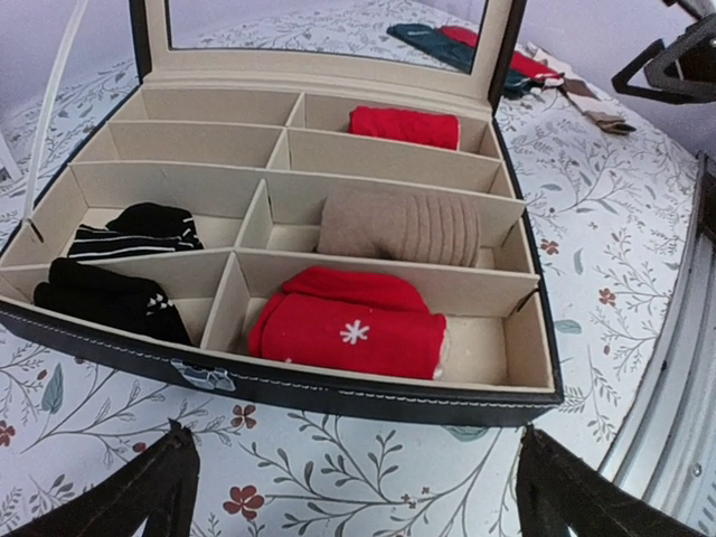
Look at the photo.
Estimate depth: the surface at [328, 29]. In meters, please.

0.534 meters.

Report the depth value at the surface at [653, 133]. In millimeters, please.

466 millimeters.

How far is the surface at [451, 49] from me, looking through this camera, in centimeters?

49.3 centimeters.

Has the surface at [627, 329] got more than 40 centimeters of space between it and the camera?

No.

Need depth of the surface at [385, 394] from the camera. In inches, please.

6.1 inches.

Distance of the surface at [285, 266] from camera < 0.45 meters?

Yes.

